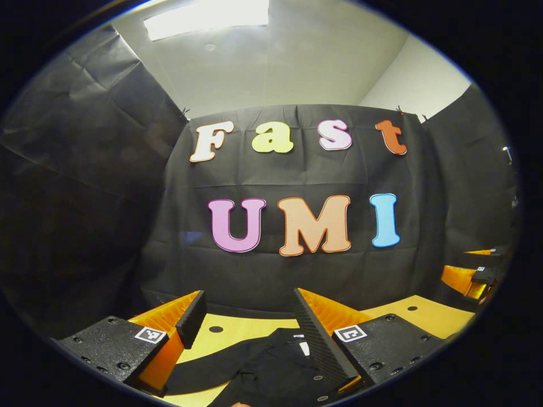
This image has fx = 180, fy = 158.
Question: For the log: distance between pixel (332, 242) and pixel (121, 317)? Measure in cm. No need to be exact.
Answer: 114 centimeters

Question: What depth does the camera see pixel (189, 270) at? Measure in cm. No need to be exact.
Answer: 82 centimeters

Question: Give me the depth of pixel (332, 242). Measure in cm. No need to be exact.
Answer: 75 centimeters

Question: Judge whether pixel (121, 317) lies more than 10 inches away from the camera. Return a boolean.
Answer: True

